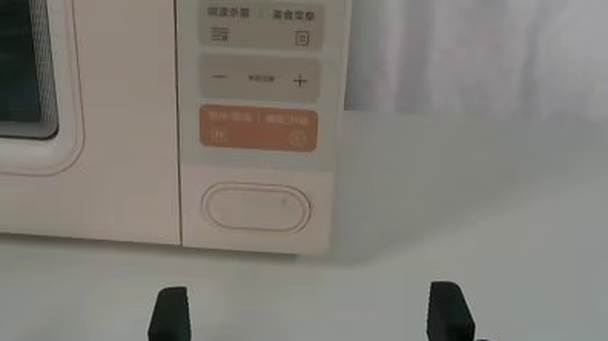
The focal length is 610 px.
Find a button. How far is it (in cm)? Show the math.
Pixel: (252, 206)
Edge pixels: (201, 204), (310, 210)
Span in pixels = sqrt((310 - 201)^2 + (210 - 204)^2) = 109 px
Actual span ≈ 5.8 cm
Depth = focal length * actual span / span in pixels = 610 * 5.8 / 109 = 32.5 cm
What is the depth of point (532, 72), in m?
0.633
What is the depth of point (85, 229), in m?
0.334
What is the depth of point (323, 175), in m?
0.313
